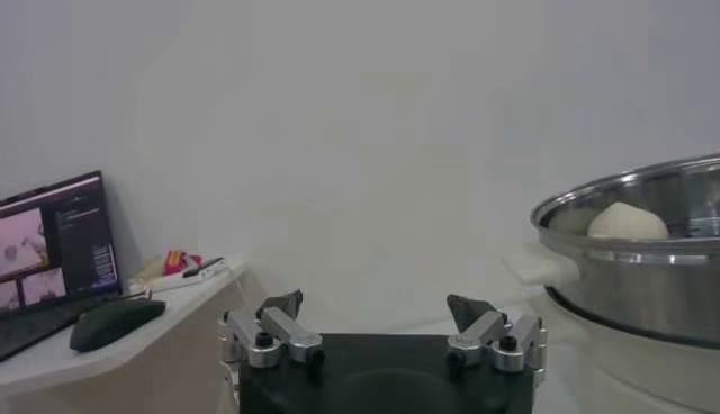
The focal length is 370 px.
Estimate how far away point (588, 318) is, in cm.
29.7
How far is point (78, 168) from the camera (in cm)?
74.4
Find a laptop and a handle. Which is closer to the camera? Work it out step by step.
Laptop: at (59, 264), depth ≈ 73.5 cm
Handle: at (538, 267), depth ≈ 31.6 cm
Depths: 31.6 < 73.5
Closer to the camera: handle
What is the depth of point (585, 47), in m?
0.59
